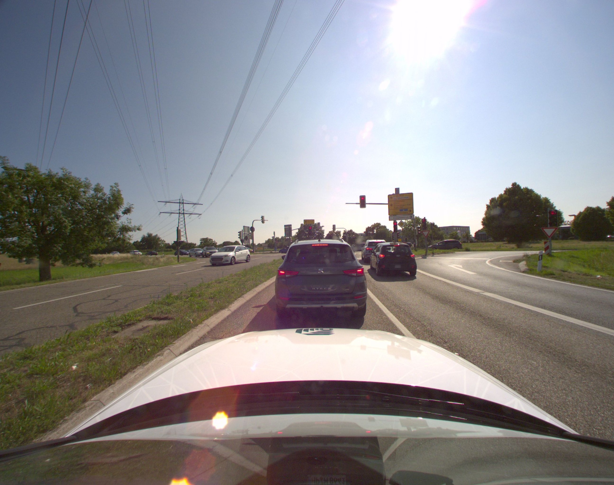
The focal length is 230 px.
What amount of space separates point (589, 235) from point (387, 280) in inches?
3910

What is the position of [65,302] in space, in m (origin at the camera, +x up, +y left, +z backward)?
(-1.65, 6.69, -6.27)

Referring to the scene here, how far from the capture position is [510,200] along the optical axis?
1459 inches

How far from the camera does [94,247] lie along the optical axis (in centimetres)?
1539

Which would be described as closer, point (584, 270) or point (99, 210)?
point (584, 270)

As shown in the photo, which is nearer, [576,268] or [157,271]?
[576,268]

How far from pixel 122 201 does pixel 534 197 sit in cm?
5009

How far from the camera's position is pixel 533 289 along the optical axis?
7025mm

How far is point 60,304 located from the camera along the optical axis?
5.99 meters

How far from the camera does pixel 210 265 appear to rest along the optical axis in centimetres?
1763

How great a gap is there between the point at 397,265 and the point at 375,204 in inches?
646

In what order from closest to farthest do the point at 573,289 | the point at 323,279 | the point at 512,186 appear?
the point at 323,279
the point at 573,289
the point at 512,186

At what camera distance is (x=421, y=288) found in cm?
731

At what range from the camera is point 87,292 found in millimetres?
7675

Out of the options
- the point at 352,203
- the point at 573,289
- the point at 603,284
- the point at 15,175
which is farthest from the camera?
the point at 352,203

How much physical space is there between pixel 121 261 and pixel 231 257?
124ft

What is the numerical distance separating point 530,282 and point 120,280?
1618cm

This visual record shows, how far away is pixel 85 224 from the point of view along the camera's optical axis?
12.1 meters

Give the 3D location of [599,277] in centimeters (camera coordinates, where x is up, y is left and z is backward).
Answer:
(-140, -1109, -884)

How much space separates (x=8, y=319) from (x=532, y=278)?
15637mm

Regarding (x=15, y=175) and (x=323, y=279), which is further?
(x=15, y=175)

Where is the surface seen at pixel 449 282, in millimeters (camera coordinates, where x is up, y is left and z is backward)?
(-1468, -4982, -8257)

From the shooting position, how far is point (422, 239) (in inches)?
2687
